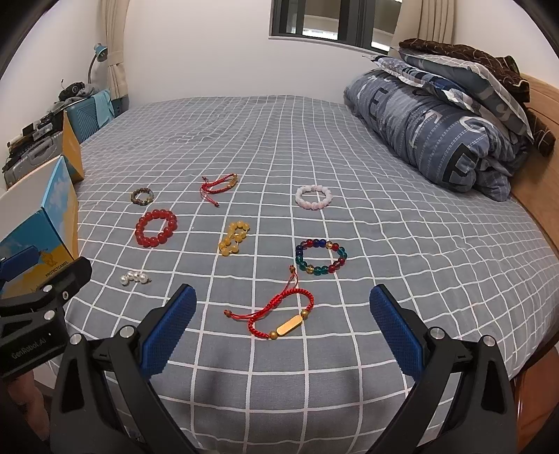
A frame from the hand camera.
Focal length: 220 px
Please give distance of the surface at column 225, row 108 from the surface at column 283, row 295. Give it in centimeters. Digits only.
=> 102.9
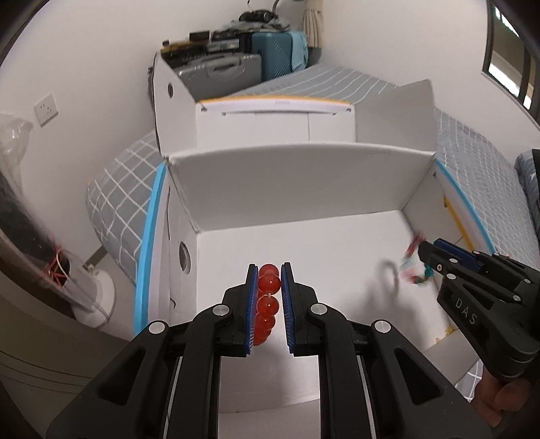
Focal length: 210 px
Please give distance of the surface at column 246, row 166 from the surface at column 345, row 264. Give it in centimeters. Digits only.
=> 16.6
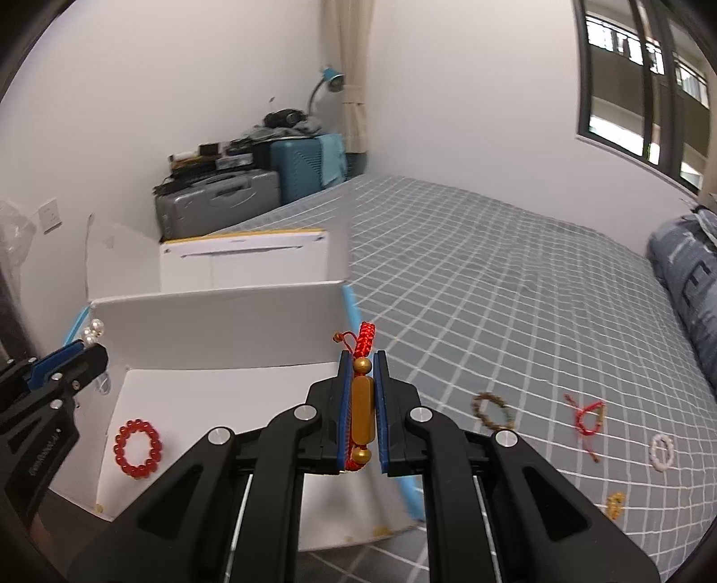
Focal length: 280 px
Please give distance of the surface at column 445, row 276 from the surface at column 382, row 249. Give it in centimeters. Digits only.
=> 18.3
